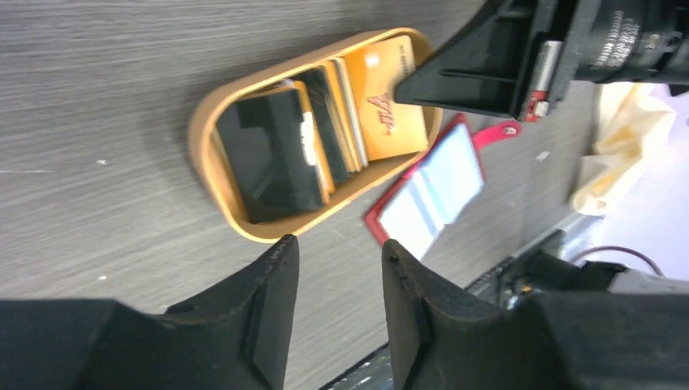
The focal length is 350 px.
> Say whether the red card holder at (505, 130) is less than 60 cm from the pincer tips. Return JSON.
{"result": true}
